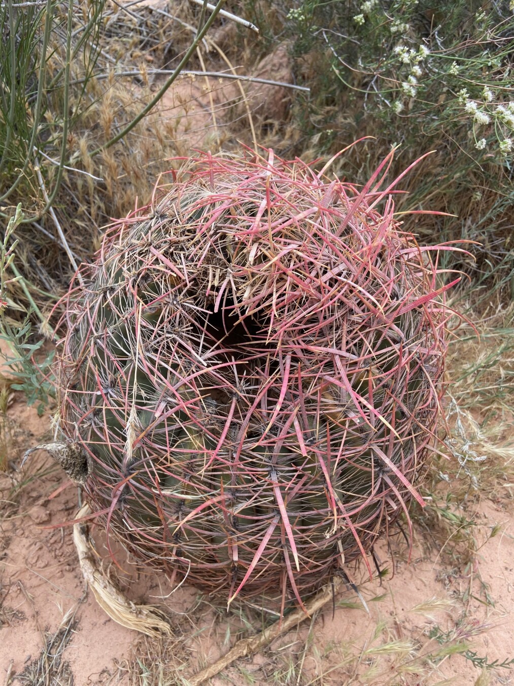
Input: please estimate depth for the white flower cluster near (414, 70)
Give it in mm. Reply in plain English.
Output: 937mm from the camera.
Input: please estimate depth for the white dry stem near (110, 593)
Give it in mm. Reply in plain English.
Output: 778mm from the camera.
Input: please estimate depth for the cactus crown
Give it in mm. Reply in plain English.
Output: 647mm from the camera.
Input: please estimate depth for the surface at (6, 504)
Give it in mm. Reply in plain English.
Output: 888mm from the camera.
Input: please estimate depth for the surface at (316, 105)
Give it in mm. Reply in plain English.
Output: 1159mm from the camera.
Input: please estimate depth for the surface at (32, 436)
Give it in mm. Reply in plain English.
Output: 946mm from the camera.
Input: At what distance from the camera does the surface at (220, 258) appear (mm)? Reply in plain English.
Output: About 662mm.
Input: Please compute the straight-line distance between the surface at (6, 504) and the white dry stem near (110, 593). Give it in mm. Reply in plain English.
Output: Approximately 189mm.
